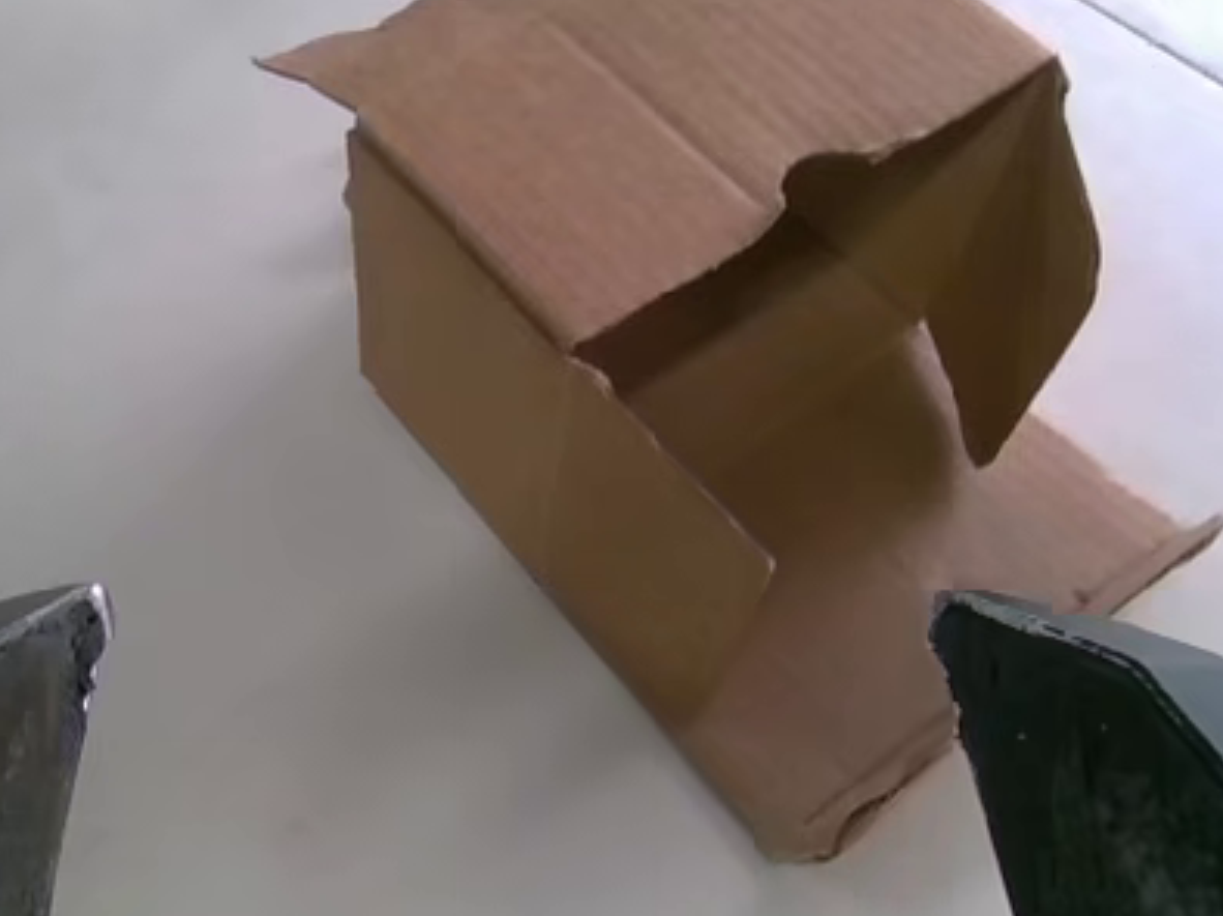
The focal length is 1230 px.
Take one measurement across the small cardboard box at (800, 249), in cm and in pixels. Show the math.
Physical span ~ 12.3 cm
Edges: (484, 514), (1042, 48)
Span in pixels = sqrt((1042 - 484)**2 + (514 - 48)**2) = 727 px
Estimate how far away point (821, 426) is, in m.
0.246
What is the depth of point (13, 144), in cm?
29.0
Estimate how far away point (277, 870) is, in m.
0.204
